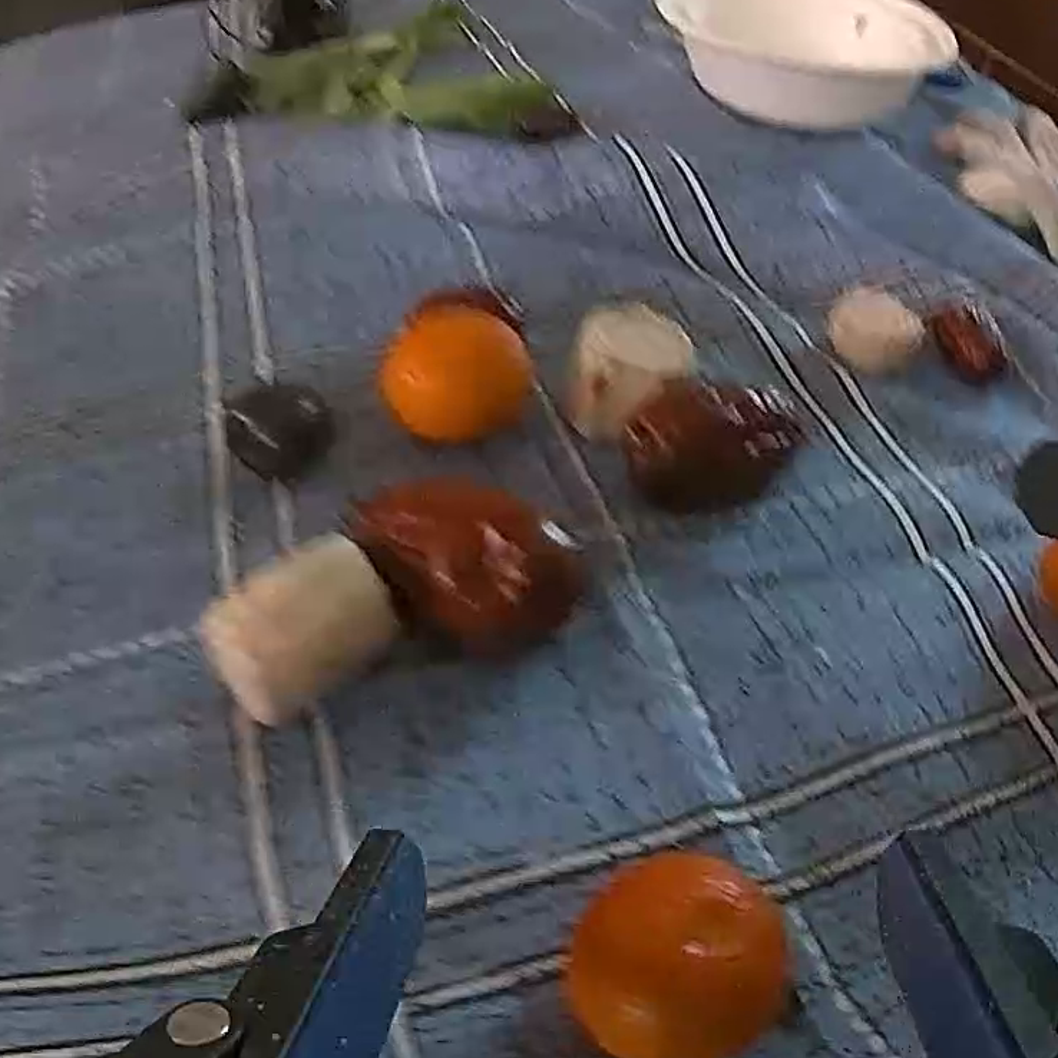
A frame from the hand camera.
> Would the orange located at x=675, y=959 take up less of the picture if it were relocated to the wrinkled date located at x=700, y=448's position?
Yes.
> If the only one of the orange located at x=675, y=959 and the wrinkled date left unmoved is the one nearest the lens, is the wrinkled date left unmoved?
No.
